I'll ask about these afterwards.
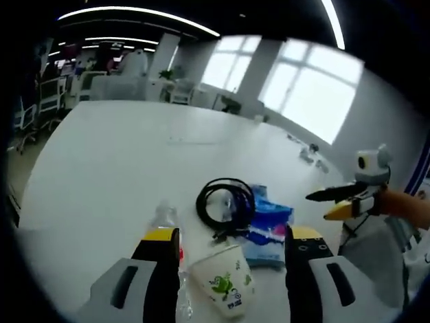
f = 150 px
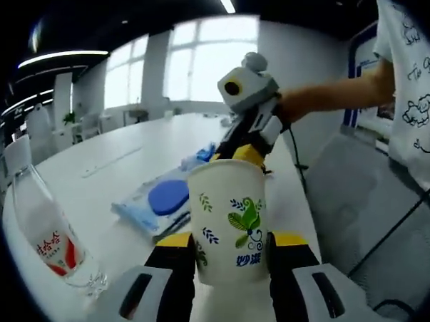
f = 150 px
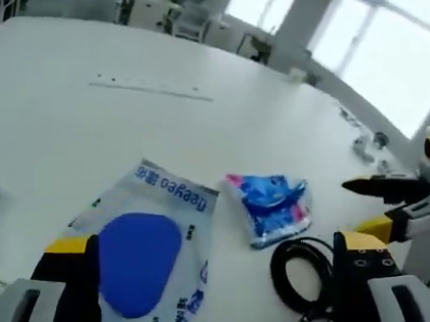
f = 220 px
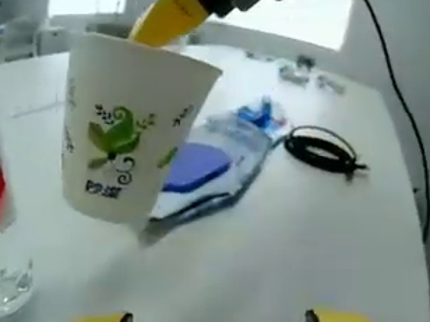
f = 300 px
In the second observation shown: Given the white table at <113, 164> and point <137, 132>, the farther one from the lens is point <137, 132>.
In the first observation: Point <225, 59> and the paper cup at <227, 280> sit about 4.38 m from each other.
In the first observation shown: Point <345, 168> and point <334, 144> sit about 0.43 m from each other.
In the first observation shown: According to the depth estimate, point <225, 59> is 3.32 m from the camera.
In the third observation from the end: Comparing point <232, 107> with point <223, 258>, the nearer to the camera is point <223, 258>.
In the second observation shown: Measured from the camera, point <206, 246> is 0.08 m away.
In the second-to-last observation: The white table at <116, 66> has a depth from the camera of 0.43 m.
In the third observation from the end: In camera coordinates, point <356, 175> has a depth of 0.19 m.
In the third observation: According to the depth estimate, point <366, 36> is 1.69 m from the camera.
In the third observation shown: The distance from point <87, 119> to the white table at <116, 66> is 0.22 m.
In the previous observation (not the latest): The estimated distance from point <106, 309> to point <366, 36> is 2.81 m.
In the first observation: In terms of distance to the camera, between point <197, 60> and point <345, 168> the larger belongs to point <197, 60>.
